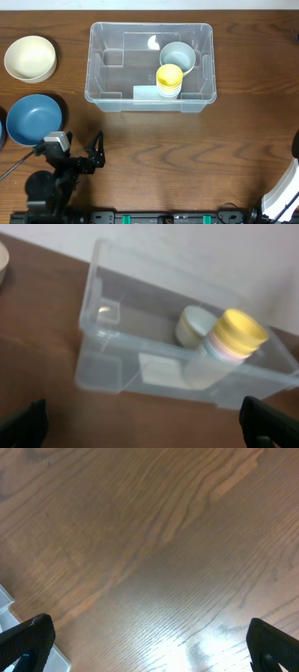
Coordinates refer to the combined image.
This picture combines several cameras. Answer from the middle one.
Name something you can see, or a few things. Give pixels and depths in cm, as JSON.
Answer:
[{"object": "plain pale wall", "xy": [219, 261], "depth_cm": 64.1}]

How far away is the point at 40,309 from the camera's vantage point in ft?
1.252

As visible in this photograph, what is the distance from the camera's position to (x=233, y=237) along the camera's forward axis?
591mm

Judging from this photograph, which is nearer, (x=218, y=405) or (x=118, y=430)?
(x=118, y=430)

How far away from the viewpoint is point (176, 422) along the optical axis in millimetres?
343

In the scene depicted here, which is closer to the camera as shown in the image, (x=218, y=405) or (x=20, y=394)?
(x=20, y=394)

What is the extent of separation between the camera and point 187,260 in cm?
62.5

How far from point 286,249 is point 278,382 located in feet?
1.663

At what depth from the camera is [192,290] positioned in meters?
0.496

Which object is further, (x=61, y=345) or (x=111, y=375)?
(x=61, y=345)

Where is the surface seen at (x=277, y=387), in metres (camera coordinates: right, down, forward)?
(0.223, 0.090, 0.361)

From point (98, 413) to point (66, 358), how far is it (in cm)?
10.8

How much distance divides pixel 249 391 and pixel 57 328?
14.58 inches

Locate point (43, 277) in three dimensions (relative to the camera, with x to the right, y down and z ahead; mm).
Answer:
(-244, -136, 452)

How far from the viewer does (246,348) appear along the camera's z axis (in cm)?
31.9

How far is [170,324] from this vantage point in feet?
1.774

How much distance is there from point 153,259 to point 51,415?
0.347m

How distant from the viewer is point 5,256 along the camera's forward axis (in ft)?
1.113
